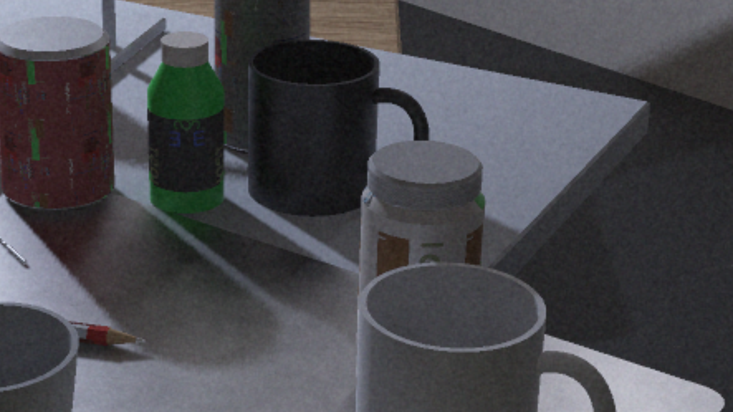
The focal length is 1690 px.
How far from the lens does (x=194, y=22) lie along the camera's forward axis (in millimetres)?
1424

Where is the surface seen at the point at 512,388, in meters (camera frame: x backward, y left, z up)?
(-0.745, -0.063, -0.079)

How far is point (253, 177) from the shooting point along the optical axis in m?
1.104

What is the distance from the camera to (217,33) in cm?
115.4

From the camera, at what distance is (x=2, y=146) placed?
107.3 centimetres

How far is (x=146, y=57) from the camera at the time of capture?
4.415 ft

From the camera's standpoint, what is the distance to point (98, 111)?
1.062m

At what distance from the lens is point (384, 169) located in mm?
829

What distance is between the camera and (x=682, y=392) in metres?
0.907

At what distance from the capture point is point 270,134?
3.531 ft
